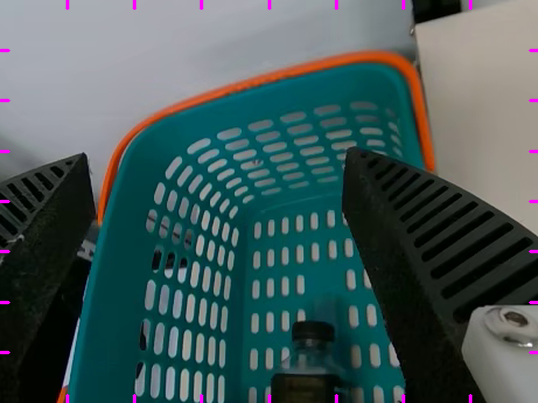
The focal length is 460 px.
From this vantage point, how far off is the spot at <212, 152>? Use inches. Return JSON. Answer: {"value_in": 17.9}
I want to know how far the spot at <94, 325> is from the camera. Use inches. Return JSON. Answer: {"value_in": 13.1}
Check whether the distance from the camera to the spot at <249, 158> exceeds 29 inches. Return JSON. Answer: {"value": false}
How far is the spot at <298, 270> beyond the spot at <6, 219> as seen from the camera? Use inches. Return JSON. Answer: {"value_in": 15.9}
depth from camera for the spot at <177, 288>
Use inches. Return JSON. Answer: {"value_in": 16.7}
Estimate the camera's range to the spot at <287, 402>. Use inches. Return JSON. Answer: {"value_in": 15.3}
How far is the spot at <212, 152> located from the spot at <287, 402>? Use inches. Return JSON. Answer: {"value_in": 9.3}
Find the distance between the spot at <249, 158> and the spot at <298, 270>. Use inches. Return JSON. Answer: {"value_in": 5.3}
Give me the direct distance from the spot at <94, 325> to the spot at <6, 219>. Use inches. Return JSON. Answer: {"value_in": 10.3}
